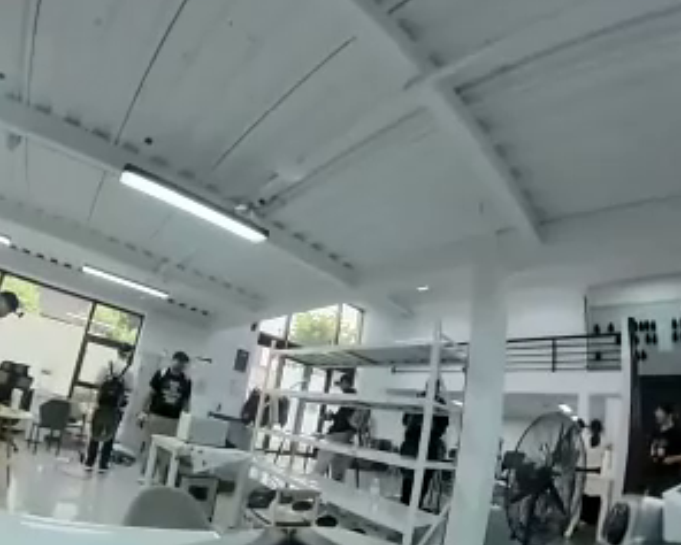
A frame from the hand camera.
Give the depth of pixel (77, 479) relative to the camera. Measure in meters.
2.65 m

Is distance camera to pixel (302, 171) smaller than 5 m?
Yep

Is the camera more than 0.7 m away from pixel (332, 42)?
Yep

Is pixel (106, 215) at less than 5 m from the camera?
Yep

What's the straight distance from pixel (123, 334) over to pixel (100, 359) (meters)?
0.49 m

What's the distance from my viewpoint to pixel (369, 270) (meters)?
3.86 m

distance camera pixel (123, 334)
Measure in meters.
4.30 m

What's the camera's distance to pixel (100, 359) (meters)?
4.00 m

